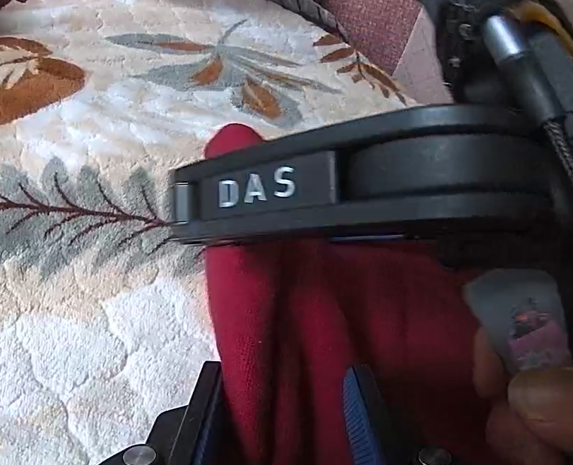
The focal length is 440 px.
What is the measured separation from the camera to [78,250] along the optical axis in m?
0.162

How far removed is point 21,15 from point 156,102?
0.539ft

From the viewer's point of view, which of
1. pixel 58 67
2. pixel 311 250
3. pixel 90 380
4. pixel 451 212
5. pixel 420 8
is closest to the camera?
pixel 451 212

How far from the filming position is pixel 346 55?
0.407 m

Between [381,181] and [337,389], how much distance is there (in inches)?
3.30

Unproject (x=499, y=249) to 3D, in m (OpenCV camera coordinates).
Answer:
(0.037, 0.002, 0.070)

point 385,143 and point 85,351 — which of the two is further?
point 85,351

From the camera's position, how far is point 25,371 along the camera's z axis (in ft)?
0.400

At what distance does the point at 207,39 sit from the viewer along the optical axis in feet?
1.072

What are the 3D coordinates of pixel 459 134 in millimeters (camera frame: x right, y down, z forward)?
(26, -16, 62)

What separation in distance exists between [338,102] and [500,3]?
282 millimetres

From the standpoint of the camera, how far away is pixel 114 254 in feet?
0.553

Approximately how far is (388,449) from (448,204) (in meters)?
0.048

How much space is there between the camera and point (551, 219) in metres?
0.060

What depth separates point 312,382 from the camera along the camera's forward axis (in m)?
0.129

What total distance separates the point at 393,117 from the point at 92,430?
12.5cm

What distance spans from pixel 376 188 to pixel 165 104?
0.210 metres

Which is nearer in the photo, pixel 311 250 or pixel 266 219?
pixel 266 219

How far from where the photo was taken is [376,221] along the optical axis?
0.069m

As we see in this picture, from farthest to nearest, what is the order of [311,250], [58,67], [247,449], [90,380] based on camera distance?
1. [58,67]
2. [311,250]
3. [90,380]
4. [247,449]

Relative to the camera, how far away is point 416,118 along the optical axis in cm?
6.5

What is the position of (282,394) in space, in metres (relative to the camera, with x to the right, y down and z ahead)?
(-0.001, 0.047, 0.120)
